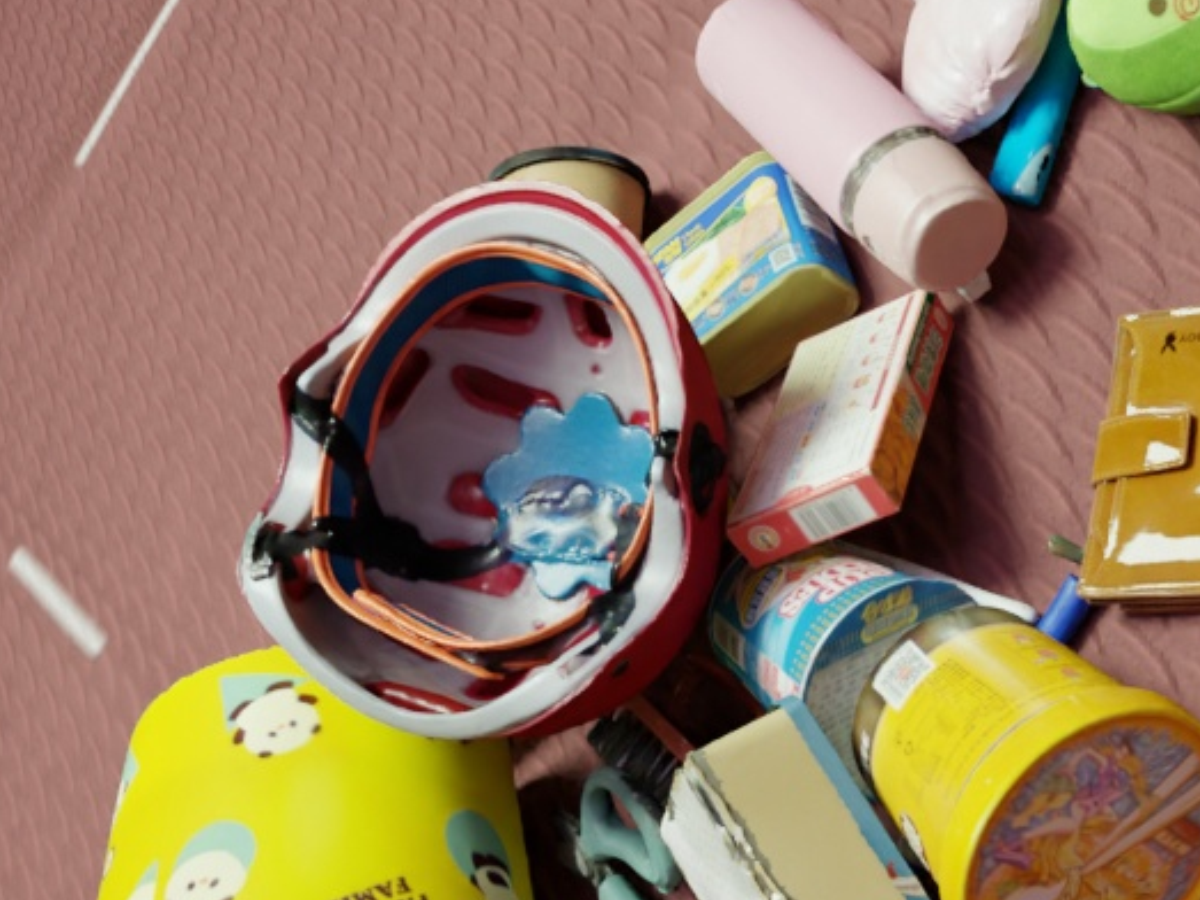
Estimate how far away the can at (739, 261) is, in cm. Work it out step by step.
Endpoints: (689, 323), (827, 216)
Real size ≈ 8.8 cm
Apparent size = √((827 - 689)² + (323 - 216)²) = 175 px
Focal length ≈ 2110 px
Depth = focal length × real size / apparent size = 2110 × 8.8 / 175 = 106.1 cm
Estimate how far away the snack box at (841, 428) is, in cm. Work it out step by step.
Endpoints: (933, 293), (748, 560)
Real size ≈ 14.7 cm
Apparent size = √((933 - 748)² + (560 - 293)²) = 325 px
Depth = focal length × real size / apparent size = 2110 × 14.7 / 325 = 95.4 cm
